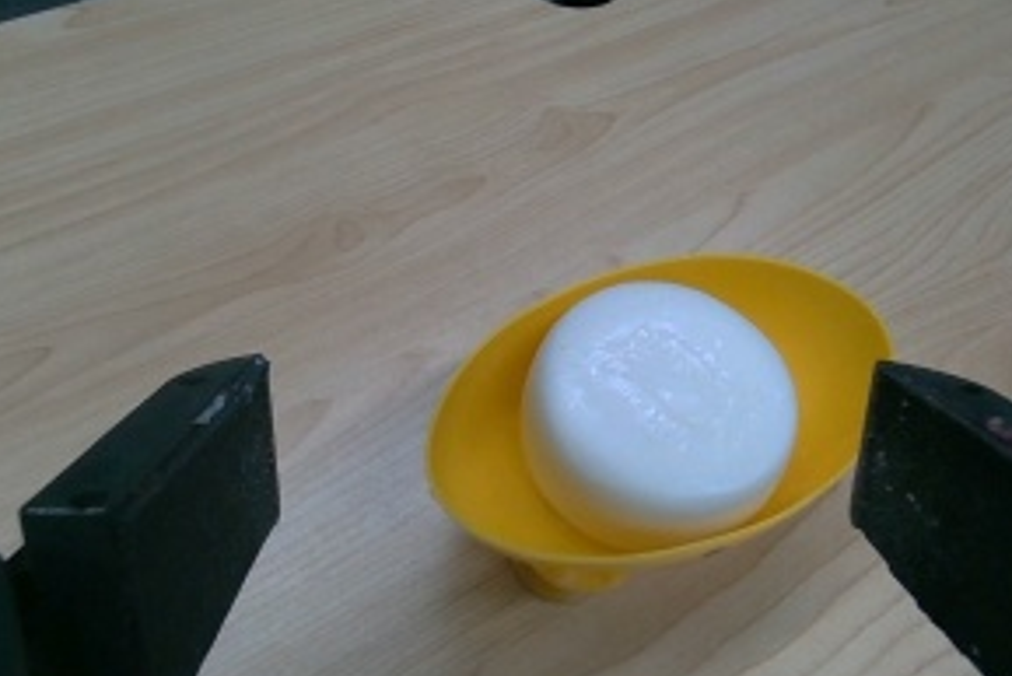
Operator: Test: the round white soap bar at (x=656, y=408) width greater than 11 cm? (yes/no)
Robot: no
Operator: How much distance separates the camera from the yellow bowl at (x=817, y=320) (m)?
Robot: about 0.210 m
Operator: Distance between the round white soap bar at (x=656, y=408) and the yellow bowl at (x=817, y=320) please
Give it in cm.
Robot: about 6.7 cm
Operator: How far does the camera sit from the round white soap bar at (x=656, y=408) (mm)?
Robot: about 175 mm
